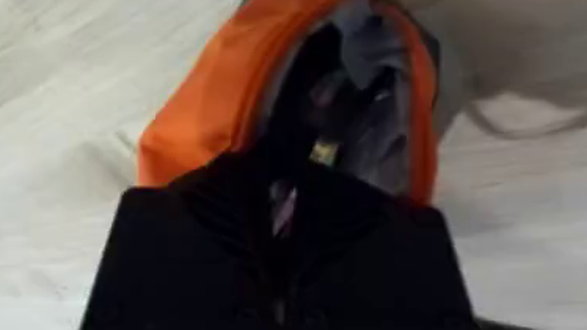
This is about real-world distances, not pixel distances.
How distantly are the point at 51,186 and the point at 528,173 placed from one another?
315 mm

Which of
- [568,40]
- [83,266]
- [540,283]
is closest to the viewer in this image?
[568,40]

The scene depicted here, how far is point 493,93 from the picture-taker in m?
0.233

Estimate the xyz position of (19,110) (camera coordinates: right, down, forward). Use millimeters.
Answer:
(-172, -34, 353)

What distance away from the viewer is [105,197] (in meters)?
0.392

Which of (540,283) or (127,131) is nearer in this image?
(540,283)

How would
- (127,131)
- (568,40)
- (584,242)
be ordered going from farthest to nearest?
(127,131) > (584,242) > (568,40)

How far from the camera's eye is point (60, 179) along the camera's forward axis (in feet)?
1.297

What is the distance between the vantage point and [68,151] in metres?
0.368

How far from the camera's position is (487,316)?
1.119 ft

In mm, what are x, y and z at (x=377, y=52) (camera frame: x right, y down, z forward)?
(30, -41, 208)

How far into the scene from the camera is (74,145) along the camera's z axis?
0.360m

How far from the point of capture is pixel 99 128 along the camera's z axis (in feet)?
1.111

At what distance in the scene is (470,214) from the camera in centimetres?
28.7

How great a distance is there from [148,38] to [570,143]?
0.194m

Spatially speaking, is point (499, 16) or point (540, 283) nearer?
point (499, 16)

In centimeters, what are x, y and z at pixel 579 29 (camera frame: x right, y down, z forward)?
(10.1, -4.8, 20.3)

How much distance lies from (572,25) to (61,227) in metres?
0.382

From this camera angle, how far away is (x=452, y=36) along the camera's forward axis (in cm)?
22.1

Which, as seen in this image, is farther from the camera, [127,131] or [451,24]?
[127,131]

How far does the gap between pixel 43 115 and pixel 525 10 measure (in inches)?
10.98

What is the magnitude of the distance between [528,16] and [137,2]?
0.547ft

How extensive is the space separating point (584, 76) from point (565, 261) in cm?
11.1
